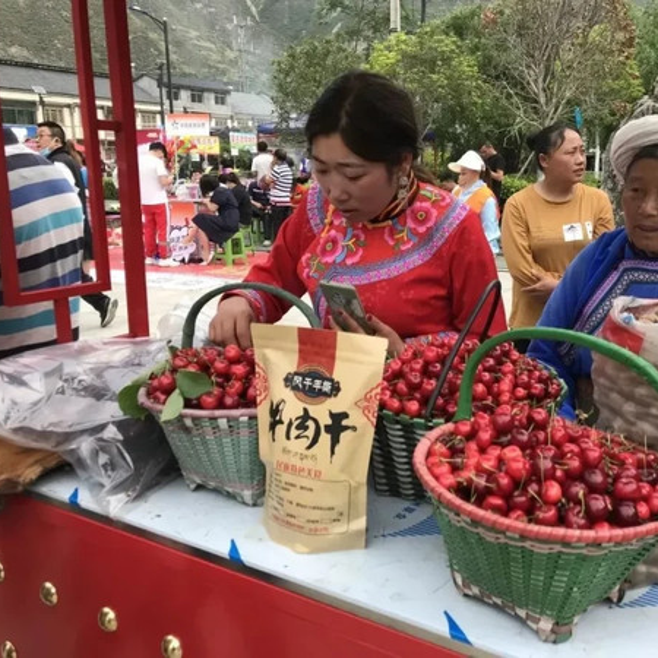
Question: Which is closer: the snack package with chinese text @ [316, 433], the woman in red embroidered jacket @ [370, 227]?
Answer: snack package with chinese text

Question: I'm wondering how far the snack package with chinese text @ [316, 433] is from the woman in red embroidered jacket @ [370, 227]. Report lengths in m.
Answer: 0.55

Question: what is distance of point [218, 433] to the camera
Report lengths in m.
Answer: 1.34

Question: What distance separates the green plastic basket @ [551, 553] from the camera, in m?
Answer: 1.06

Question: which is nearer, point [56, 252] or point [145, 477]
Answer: point [145, 477]

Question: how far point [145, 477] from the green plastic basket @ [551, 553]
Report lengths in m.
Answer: 0.67

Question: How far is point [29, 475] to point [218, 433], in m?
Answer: 0.35

